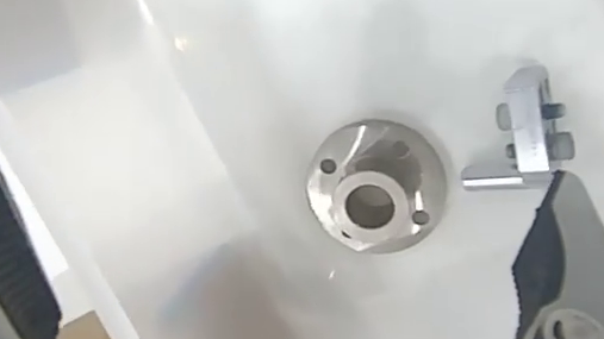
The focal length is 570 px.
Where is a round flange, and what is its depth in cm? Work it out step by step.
Location: (373, 180)
Edges: (306, 186), (446, 186)
Span in the image = 446 - 306 = 140 px
Actual span: about 5.4 cm
Depth = focal length * actual span / span in the image = 570 * 5.4 / 140 = 22.0 cm
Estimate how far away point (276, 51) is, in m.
0.228
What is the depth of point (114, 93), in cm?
22.3
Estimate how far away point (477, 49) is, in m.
0.206
